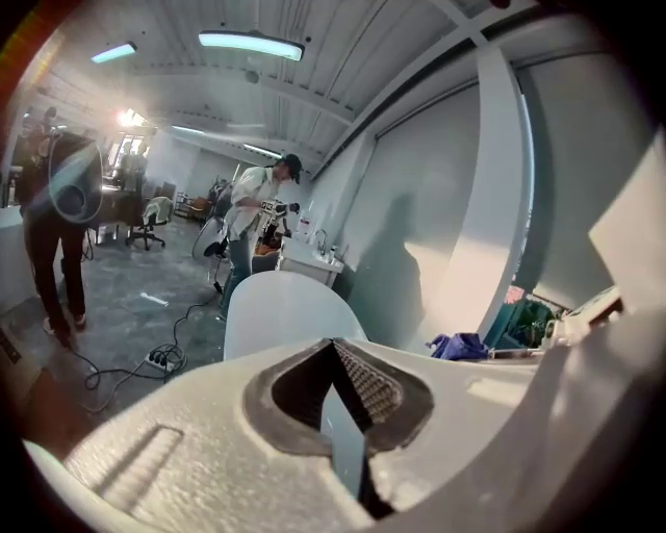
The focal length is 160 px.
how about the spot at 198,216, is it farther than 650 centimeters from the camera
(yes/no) no
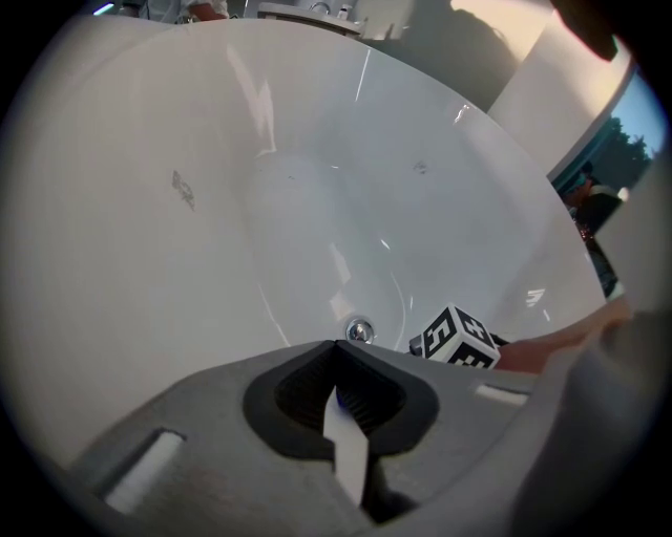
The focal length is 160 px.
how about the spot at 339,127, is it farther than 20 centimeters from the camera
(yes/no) yes
